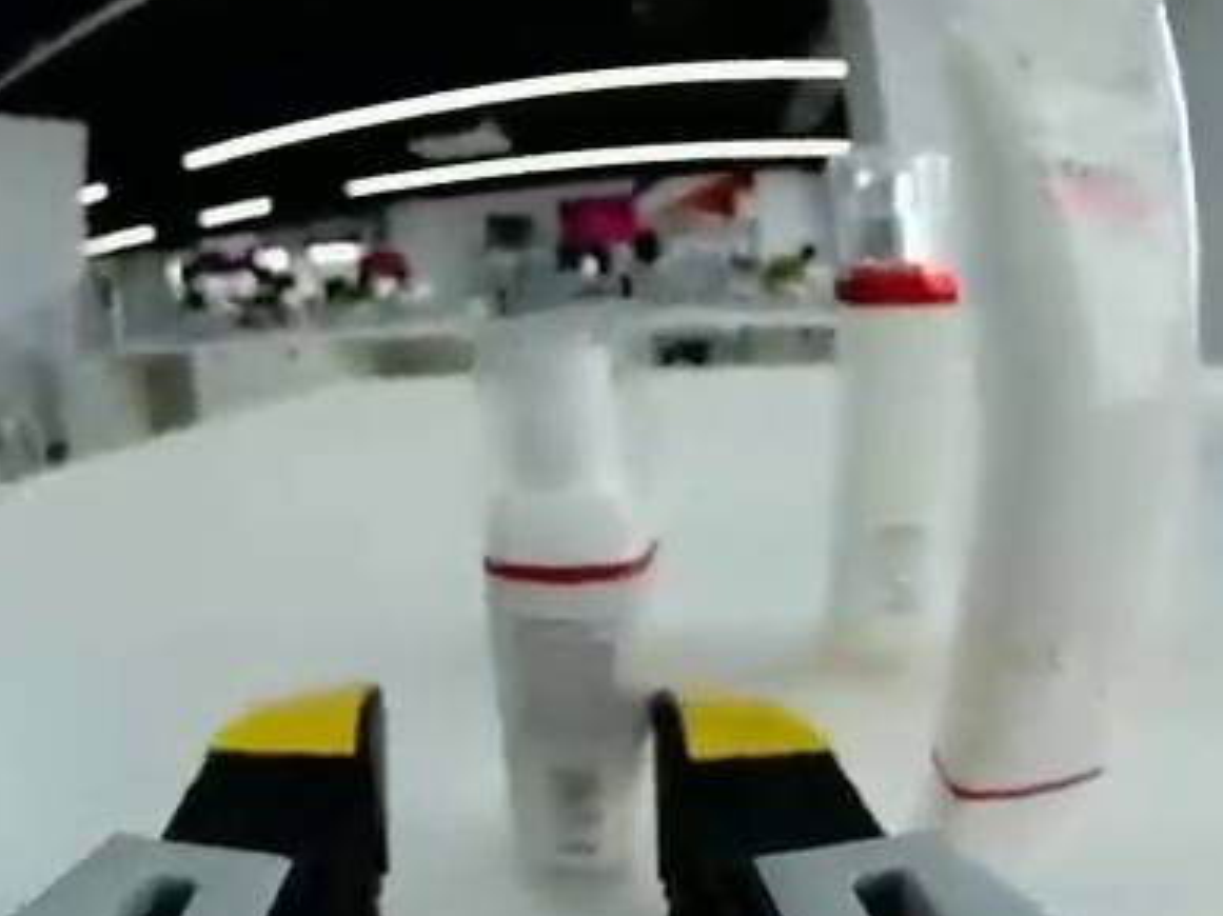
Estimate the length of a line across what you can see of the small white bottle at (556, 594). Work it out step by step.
Actual size ~ 2.7 cm
Edge pixels: (484, 597), (642, 592)
Size in pixels = sqrt((642 - 484)**2 + (597 - 592)**2) = 158 px
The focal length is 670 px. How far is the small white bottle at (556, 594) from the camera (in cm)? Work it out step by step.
Depth = focal length * actual size / size in pixels = 670 * 2.7 / 158 = 11.4 cm
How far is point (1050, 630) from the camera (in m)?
0.080
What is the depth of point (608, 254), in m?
4.666
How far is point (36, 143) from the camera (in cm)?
350.2
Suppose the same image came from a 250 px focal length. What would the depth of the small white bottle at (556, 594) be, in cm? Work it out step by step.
Depth = focal length * actual size / size in pixels = 250 * 2.7 / 158 = 4.3 cm
